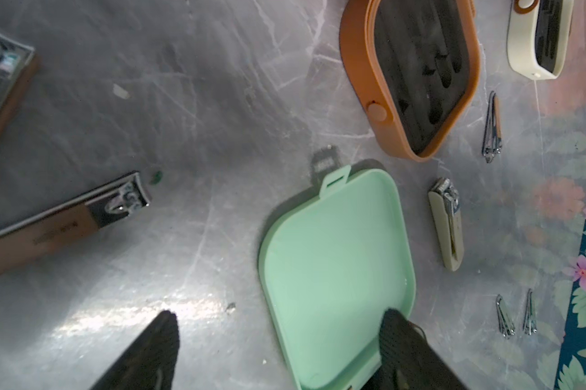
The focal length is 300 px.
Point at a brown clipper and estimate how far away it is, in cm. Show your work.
Pixel: (49, 230)
Edges: (37, 214), (54, 251)
Size in the image = sqrt((54 - 37)^2 + (251 - 214)^2) = 41 px
Actual size ≈ 1.2 cm
Distance = focal length * actual size / size in the image = 300 * 1.2 / 41 = 8.8 cm
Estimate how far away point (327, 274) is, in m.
0.180
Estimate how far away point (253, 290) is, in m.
0.151
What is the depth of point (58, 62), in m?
0.098
